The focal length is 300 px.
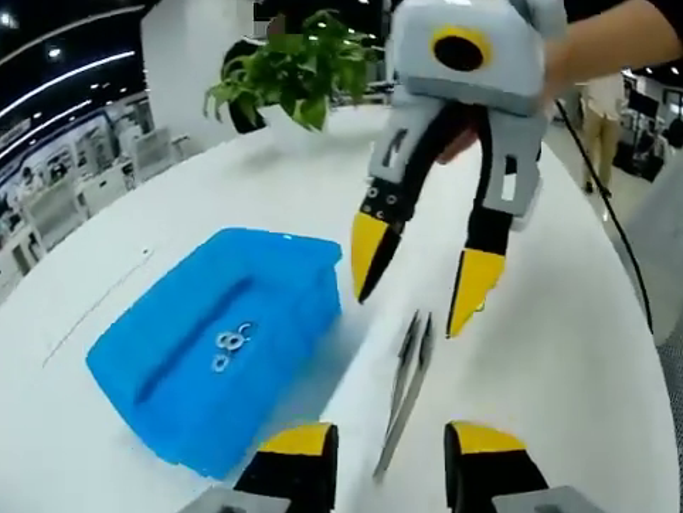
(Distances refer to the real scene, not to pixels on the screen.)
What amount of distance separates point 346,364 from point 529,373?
11.8 cm

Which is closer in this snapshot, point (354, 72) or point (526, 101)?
point (526, 101)

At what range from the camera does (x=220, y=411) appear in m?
0.116

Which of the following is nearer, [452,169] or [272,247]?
[272,247]

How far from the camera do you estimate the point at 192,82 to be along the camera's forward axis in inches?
94.98

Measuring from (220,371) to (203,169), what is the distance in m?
0.717

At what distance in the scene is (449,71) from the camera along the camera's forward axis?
4.53 inches

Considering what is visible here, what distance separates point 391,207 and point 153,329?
0.613ft

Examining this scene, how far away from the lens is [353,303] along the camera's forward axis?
0.745ft

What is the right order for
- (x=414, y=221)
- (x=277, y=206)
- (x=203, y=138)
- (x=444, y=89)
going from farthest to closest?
(x=203, y=138), (x=277, y=206), (x=414, y=221), (x=444, y=89)

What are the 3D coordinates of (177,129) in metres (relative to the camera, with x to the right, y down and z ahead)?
(-1.759, -1.358, 2.616)

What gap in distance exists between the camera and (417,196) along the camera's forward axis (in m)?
0.159

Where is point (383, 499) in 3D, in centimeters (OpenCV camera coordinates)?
(1.5, 11.3, 10.6)

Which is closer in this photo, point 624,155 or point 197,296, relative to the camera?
point 197,296

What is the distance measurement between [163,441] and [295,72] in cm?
62.3

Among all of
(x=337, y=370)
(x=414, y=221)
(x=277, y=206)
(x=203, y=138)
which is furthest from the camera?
(x=203, y=138)

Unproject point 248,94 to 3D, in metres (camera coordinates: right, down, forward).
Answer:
(-0.212, -0.353, 0.562)

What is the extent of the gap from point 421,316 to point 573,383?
0.118 meters

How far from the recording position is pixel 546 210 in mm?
333

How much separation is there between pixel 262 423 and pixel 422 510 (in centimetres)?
9.9

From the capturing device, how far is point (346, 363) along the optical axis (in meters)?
0.181

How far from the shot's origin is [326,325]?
0.206 meters

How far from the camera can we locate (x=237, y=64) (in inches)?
23.60
